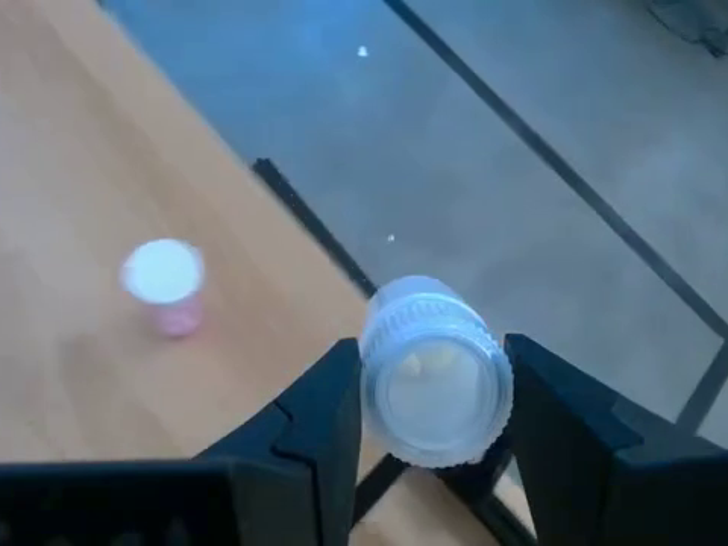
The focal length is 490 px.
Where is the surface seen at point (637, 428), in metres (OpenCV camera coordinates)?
(0.037, 0.021, 0.064)

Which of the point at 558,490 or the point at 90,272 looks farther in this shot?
the point at 90,272

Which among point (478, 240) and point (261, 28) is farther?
point (261, 28)

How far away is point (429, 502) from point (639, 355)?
4.564 feet

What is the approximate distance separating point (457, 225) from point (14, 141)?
133.2cm

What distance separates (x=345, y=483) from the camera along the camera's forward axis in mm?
83

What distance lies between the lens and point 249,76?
60.23 inches

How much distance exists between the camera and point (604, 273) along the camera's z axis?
1575 millimetres

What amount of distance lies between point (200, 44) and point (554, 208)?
4.086 ft

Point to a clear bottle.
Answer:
(434, 369)

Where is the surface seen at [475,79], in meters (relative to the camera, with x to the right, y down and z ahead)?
(0.409, -0.706, 1.772)

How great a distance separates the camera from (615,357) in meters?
1.461

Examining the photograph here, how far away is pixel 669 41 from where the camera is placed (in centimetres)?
219.3

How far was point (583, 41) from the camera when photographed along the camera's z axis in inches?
79.49

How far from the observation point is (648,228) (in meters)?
1.705

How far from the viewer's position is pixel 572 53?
196.8cm

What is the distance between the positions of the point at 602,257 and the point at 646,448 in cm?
172.1
